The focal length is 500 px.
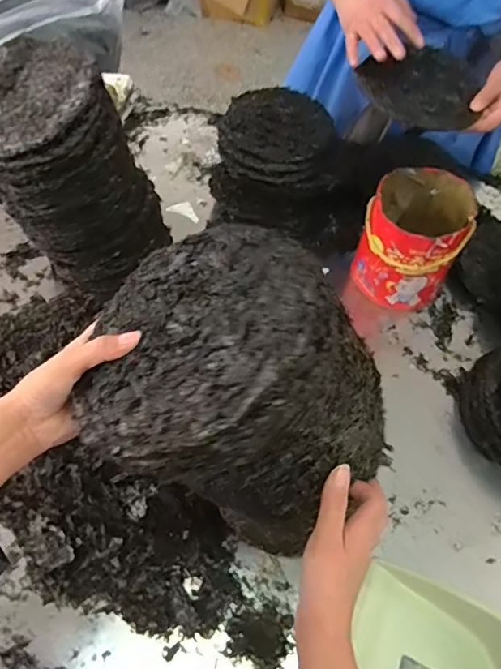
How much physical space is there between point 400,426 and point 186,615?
40.7cm

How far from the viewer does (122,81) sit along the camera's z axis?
1241mm

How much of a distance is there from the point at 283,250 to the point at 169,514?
434mm

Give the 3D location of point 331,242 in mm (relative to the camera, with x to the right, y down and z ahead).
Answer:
(164, -187, 1015)

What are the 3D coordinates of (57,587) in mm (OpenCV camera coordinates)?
(-244, 319, 631)

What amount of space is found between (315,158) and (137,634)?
774 millimetres

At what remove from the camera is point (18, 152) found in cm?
62.1

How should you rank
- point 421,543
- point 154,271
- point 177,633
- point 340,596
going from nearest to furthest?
point 340,596
point 154,271
point 177,633
point 421,543

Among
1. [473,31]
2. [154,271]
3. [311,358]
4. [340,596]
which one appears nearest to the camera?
[311,358]

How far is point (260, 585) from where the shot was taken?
0.645m

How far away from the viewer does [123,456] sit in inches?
12.57

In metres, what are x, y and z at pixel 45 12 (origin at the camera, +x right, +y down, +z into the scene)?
(-0.590, -0.929, 1.444)

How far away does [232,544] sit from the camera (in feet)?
2.208

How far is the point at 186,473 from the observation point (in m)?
0.317

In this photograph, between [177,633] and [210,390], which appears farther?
[177,633]

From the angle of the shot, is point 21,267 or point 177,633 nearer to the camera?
point 177,633

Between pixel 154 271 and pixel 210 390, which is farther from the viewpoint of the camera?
pixel 154 271

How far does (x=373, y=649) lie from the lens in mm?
609

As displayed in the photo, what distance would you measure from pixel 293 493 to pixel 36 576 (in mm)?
434

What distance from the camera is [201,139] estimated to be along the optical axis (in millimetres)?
1192

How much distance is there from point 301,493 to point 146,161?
0.956 meters

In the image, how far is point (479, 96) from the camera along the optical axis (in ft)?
2.564

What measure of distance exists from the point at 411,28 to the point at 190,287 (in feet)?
2.163
